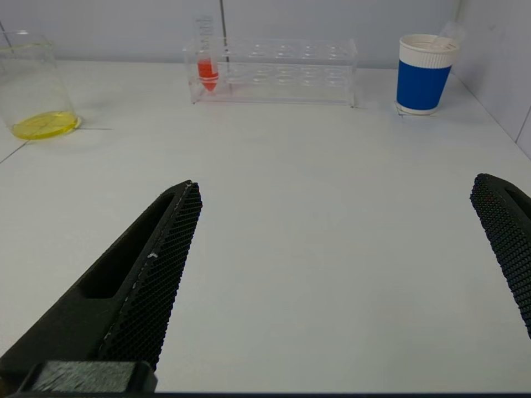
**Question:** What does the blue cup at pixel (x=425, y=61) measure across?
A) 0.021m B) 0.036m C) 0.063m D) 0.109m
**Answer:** C

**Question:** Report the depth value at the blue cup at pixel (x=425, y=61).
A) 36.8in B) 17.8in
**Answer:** B

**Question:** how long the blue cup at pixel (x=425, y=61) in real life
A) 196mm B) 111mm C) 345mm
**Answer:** B

